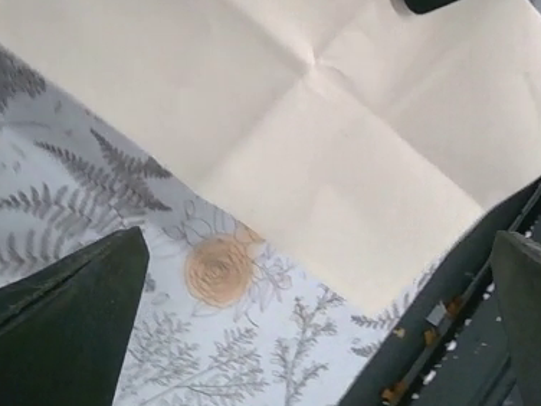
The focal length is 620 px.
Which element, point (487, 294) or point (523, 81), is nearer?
point (523, 81)

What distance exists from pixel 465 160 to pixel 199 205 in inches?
7.00

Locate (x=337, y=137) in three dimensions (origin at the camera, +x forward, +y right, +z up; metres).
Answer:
(0.222, 0.025, 0.024)

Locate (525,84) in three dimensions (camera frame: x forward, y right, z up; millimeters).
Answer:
(208, 90, 42)

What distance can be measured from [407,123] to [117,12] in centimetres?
10.6

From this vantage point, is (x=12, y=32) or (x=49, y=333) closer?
(x=49, y=333)

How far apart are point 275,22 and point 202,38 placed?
2.5 cm

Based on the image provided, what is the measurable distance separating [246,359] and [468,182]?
0.639 feet

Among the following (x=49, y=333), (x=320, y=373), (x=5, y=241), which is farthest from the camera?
(x=320, y=373)

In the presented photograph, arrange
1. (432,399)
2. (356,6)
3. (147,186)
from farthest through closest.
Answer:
(432,399), (147,186), (356,6)

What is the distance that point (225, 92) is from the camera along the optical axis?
0.705 feet

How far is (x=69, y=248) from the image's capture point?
33.9 cm

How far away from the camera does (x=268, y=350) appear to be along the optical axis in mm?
375

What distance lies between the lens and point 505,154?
0.222m

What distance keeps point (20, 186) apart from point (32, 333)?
25.4 cm

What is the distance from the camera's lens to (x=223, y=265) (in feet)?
1.201

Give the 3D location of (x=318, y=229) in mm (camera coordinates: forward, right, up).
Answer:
(243, 19, -10)

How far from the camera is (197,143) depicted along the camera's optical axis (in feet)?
0.738

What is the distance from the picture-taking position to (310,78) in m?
0.210

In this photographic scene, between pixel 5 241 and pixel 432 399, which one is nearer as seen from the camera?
pixel 5 241

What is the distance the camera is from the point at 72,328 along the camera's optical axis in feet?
0.362

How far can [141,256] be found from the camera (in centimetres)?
15.2

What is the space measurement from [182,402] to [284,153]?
0.193m
